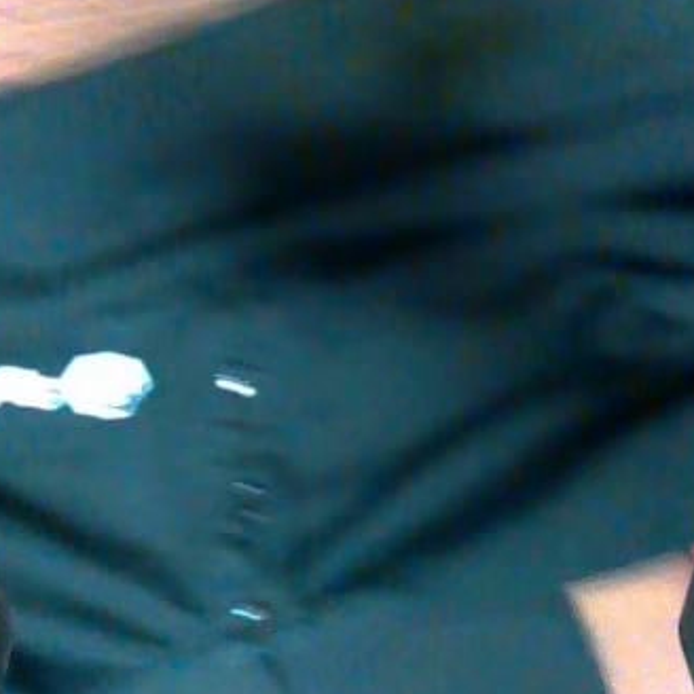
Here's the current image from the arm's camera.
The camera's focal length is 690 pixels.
Aligning with the black garment located at (559,233). Lateral correction? Vertical correction (cm)?

8.1 to the right; 1.1 up

Side offset from my fingertips to the white logo located at (102,386) (cm)?

8.5 to the left

If I'm looking through this camera, how far away is the white logo located at (102,386) (cm)? Digits only.

24.6

From where this photo was taken, how far away is the black garment located at (559,233) (cm)? Digits only.

25.6

